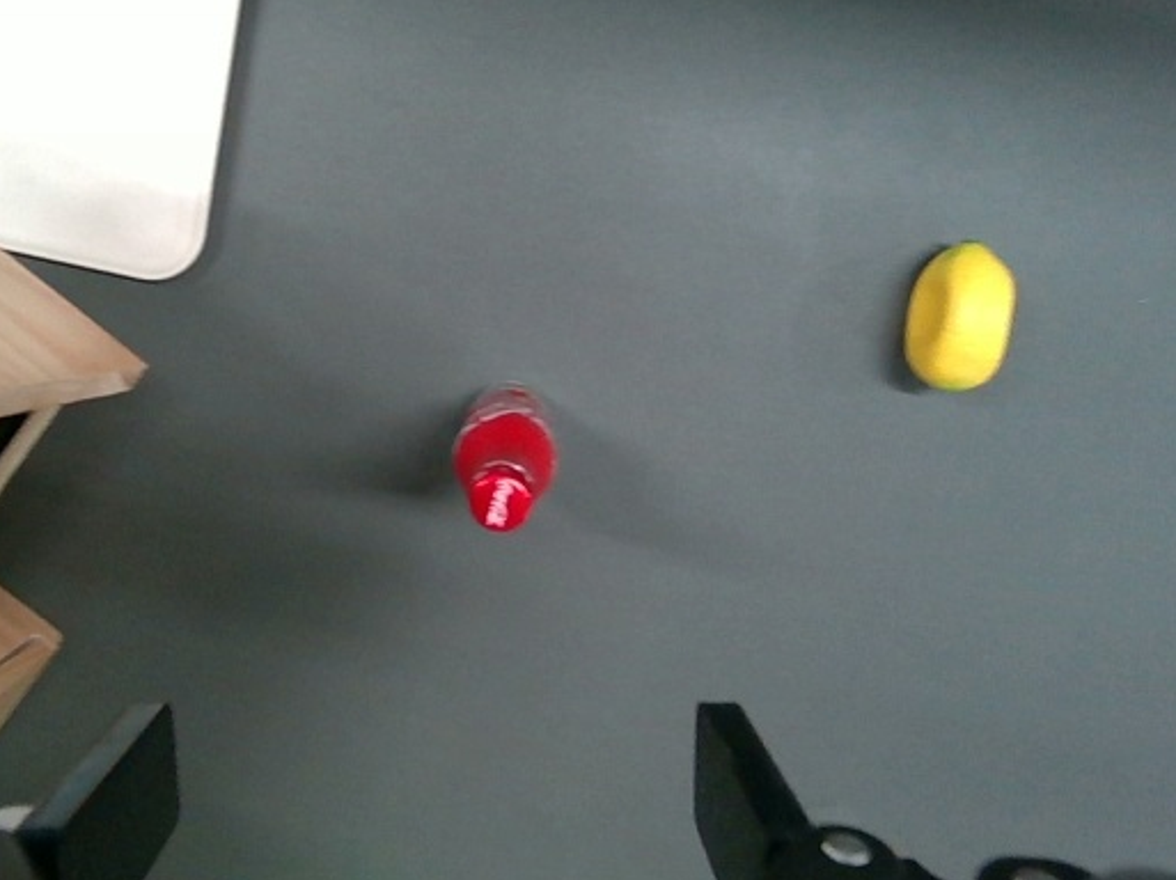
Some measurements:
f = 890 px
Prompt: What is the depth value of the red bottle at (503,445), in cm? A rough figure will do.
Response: 42 cm.

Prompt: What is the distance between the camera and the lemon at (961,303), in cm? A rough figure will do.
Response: 49 cm.

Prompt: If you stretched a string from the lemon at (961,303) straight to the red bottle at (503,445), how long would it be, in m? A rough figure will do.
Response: 0.28 m.

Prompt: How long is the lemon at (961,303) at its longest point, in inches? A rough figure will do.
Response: 3 in.

